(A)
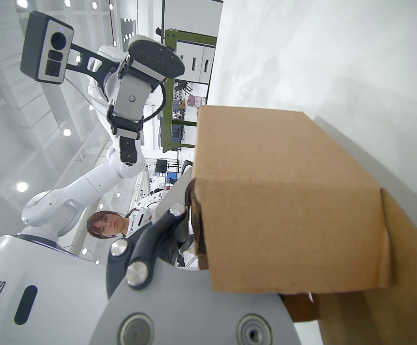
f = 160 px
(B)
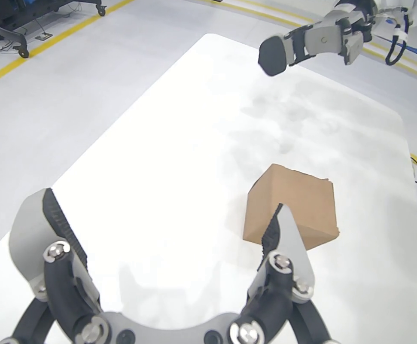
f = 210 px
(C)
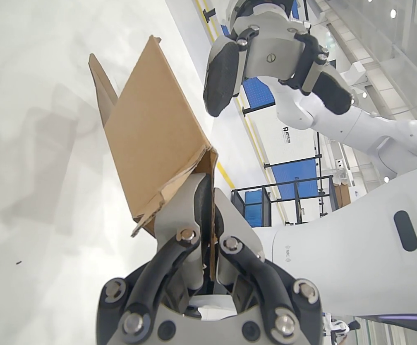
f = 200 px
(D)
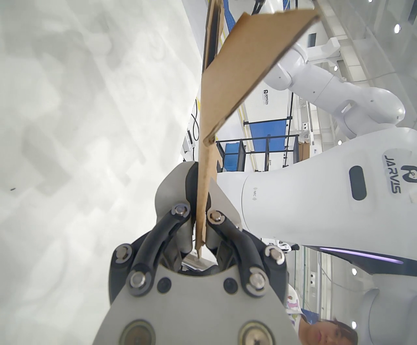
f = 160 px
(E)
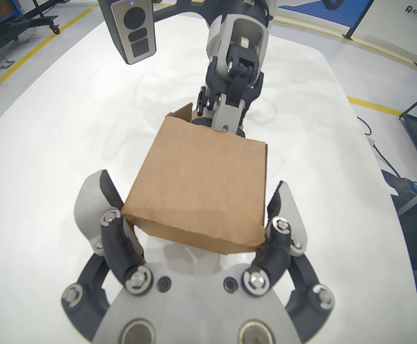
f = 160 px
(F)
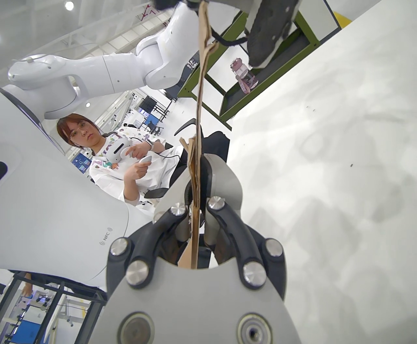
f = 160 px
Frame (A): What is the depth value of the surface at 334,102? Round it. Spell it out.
ten centimetres
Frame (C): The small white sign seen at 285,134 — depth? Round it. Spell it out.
three hundred sixty-six centimetres
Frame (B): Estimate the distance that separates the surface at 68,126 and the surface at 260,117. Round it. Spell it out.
one hundred sixteen centimetres
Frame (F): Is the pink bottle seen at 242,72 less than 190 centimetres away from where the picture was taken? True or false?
true
